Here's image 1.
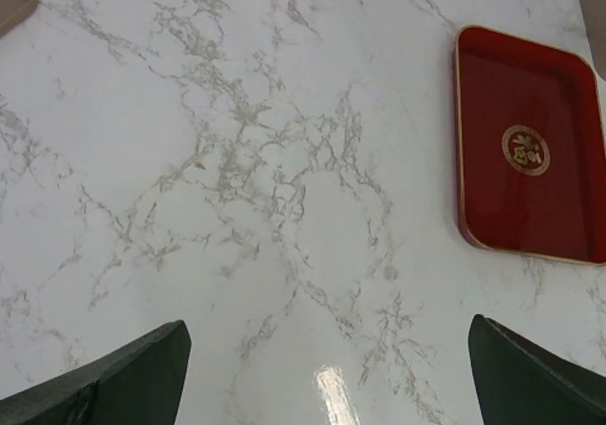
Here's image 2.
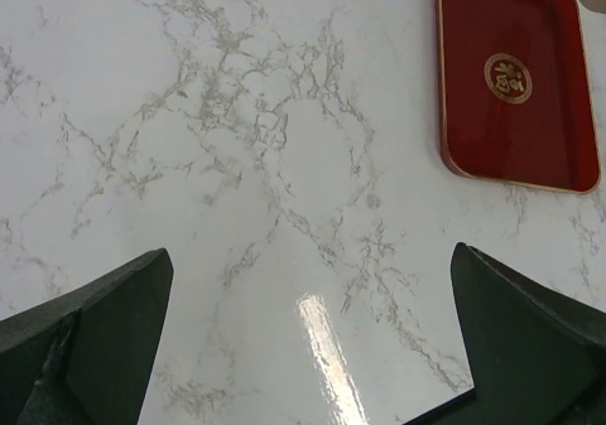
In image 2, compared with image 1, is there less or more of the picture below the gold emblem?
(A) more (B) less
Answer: A
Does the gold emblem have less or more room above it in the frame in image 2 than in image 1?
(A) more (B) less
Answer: B
